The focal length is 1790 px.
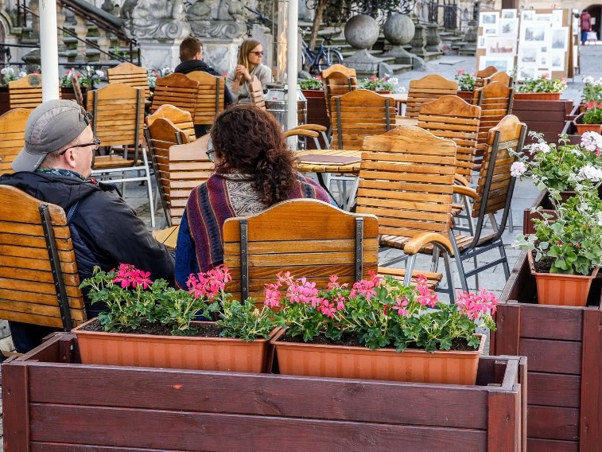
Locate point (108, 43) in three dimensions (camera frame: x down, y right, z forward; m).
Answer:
(-2.88, -3.03, 28.27)

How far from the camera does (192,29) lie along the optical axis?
80.2ft

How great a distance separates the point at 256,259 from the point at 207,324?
113 cm

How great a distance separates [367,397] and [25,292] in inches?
82.1

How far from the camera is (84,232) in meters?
5.46

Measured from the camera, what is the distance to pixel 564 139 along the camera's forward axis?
784 centimetres

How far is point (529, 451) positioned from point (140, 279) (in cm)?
165

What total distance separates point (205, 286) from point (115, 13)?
99.0 ft

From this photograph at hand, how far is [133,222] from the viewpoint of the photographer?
5589 millimetres

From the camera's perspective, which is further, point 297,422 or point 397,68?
point 397,68

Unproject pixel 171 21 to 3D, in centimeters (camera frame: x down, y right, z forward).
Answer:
(-263, -167, 2313)

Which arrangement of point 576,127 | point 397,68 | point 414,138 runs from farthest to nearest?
point 397,68, point 576,127, point 414,138

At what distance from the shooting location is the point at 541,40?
25.4 m

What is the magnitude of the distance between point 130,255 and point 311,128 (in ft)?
26.4

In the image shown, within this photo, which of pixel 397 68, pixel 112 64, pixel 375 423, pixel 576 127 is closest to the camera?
pixel 375 423

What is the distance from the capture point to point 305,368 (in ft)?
12.5

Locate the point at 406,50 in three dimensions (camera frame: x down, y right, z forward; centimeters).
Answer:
(-415, 251, 4253)

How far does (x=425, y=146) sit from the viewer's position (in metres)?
8.44

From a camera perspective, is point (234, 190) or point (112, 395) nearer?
point (112, 395)

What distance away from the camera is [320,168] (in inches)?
403

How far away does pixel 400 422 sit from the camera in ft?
11.5

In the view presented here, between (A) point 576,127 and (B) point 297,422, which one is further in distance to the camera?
(A) point 576,127

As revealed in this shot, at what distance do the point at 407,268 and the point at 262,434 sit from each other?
3.64m
